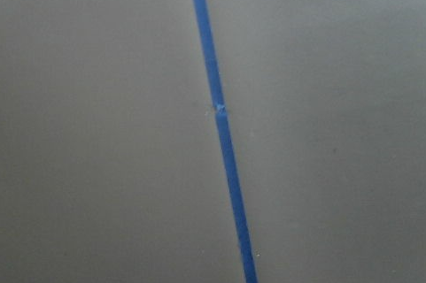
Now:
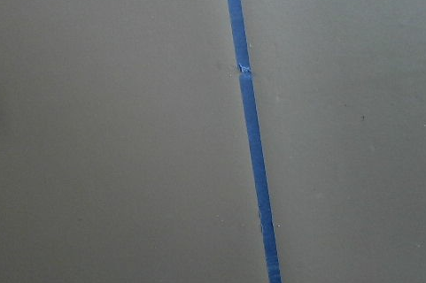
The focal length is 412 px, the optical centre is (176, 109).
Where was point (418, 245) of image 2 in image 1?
[392, 270]
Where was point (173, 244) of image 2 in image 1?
[156, 276]
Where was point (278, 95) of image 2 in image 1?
[252, 131]
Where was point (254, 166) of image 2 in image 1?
[232, 199]
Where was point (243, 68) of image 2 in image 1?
[219, 106]
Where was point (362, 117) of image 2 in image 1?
[333, 149]
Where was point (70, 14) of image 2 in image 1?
[52, 60]
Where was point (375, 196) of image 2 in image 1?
[349, 225]
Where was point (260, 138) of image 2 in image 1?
[237, 172]
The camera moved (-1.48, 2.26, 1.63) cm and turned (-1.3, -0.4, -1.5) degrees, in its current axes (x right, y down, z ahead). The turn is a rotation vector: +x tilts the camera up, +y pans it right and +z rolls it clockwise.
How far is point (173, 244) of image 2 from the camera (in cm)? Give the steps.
Same point in image 1: (156, 276)
Lens distortion: small
Corrected for the turn = (156, 276) rotated by (1.3, 0.4, 1.5) degrees = (155, 265)
Parallax in y = 265 - 244 = 21 px
Pixels from centre = 265 - 109 = 156 px
Depth = (focal length × move down - pixels from centre × move ahead) / parallax = (412 × 2.26 - 156 × 1.63) / 21 = (931.12 - 254.28) / 21 = 676.84 / 21 = 32.2 cm
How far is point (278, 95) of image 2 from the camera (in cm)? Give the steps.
Same point in image 1: (252, 131)
Lens distortion: small
Corrected for the turn = (252, 131) rotated by (1.3, 0.4, 1.5) degrees = (254, 124)
Parallax in y = 124 - 95 = 29 px
Pixels from centre = 124 - 109 = 15 px
Depth = (focal length × move down - pixels from centre × move ahead) / parallax = (412 × 2.26 - 15 × 1.63) / 29 = (931.12 - 24.45) / 29 = 906.67 / 29 = 31.3 cm
